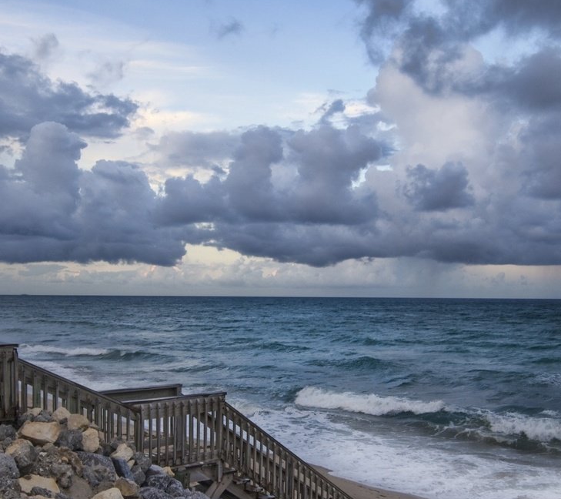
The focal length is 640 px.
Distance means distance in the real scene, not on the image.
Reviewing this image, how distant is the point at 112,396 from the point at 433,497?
779cm

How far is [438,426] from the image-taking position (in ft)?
69.6

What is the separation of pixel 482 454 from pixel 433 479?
3.42 meters

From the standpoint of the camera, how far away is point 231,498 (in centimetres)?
996

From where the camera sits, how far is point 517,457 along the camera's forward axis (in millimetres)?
17743

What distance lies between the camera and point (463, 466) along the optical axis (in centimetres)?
1645

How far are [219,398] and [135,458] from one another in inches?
70.0

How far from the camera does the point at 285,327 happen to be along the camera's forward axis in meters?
72.3

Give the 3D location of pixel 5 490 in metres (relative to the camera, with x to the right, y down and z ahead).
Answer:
(-2.60, 2.28, 6.04)

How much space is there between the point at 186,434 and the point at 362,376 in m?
25.1

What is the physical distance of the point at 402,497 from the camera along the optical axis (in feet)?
45.1

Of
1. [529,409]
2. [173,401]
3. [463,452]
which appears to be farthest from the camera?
[529,409]

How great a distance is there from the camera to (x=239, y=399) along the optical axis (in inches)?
1026

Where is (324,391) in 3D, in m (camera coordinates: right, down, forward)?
(1.90, 6.17, 27.87)

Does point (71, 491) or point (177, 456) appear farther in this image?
point (177, 456)

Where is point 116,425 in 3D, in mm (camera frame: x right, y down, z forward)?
(-2257, 2423, 8812)

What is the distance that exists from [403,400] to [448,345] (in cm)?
2662

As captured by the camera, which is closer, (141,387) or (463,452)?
(141,387)

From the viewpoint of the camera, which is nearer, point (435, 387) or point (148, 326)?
point (435, 387)

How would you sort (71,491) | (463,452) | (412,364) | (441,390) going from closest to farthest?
(71,491), (463,452), (441,390), (412,364)

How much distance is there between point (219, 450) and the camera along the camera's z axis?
377 inches

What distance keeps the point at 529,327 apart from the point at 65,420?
6804cm

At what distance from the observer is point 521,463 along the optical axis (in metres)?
17.0
